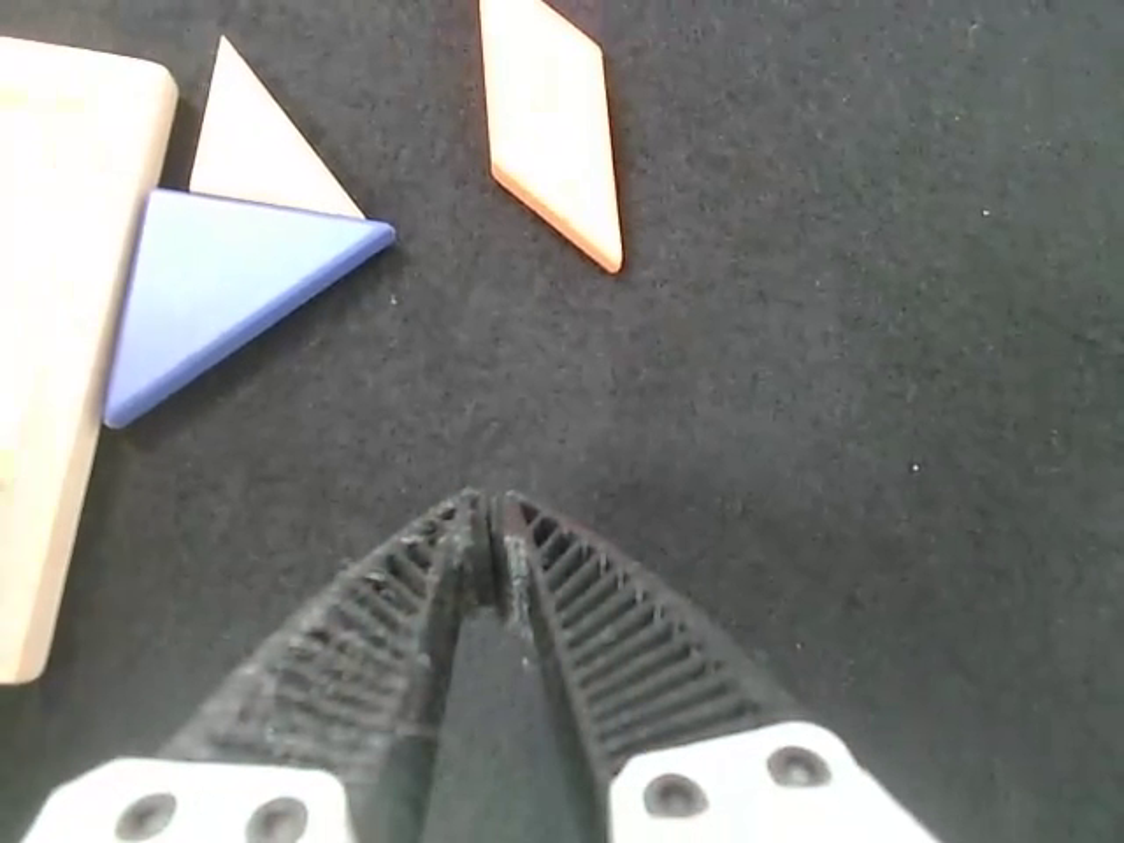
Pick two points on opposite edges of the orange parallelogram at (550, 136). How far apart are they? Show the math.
True size ≈ 2.6 cm
Edges: (489, 143), (609, 130)
Size in pixels = √((609 − 489)² + (143 − 130)²) = 121 px
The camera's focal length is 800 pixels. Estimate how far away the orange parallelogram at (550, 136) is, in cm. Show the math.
Distance from the camera = focal length × true size / size in pixels = 800 × 2.6 / 121 = 17.2 cm
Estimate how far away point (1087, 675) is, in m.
0.169
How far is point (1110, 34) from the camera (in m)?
0.193
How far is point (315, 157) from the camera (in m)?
0.163
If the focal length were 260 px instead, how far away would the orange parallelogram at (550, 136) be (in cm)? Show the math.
Distance from the camera = focal length × true size / size in pixels = 260 × 2.6 / 121 = 5.6 cm
